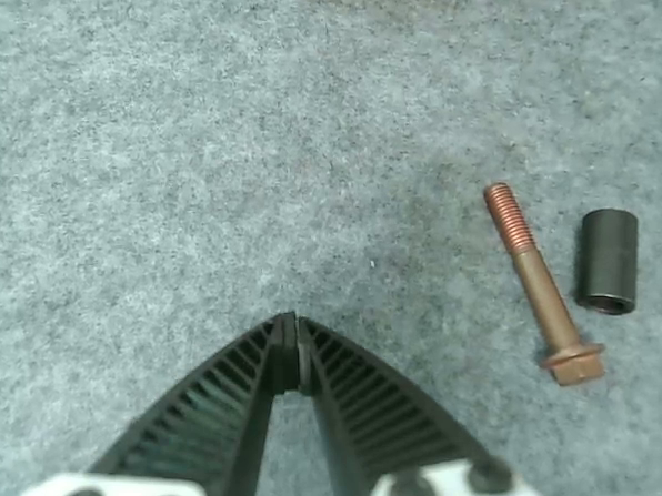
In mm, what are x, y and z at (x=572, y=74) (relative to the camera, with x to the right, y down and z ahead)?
(106, -76, 221)

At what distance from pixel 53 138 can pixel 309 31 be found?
0.373 feet

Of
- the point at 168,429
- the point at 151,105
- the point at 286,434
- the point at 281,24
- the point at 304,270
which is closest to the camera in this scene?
the point at 168,429

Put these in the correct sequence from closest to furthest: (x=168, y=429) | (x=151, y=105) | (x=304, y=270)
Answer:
(x=168, y=429)
(x=304, y=270)
(x=151, y=105)

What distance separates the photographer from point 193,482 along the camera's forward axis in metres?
0.073

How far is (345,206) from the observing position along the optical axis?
0.621 feet

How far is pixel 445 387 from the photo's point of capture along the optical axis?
16.8 centimetres

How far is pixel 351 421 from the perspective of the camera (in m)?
0.088

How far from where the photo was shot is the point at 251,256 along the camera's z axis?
0.179 m

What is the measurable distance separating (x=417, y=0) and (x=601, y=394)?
0.182 meters

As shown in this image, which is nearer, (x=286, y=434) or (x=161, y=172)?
(x=286, y=434)

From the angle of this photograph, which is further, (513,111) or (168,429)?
(513,111)

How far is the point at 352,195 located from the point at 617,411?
0.117 meters

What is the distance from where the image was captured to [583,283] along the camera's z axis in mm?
174

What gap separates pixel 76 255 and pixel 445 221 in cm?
13.4

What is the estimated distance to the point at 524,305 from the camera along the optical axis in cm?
18.0

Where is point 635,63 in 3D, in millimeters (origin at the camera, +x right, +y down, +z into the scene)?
(137, -83, 226)

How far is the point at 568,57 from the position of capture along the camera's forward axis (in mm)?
225

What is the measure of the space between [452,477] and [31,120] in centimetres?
19.8

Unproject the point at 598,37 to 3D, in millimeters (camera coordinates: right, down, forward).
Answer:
(123, -97, 231)

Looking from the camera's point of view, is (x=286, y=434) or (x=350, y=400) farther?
(x=286, y=434)

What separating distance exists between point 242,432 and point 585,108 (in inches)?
7.91

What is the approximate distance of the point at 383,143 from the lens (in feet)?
0.659
